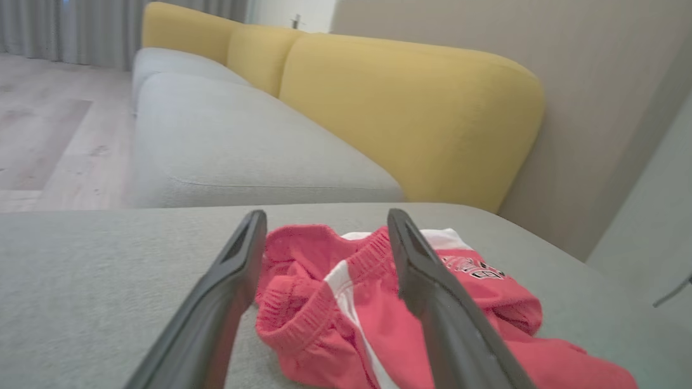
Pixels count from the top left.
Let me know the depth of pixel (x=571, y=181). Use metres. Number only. 0.803
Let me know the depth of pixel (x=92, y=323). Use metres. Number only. 0.172
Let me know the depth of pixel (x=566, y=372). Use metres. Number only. 0.209
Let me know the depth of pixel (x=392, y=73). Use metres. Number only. 0.886
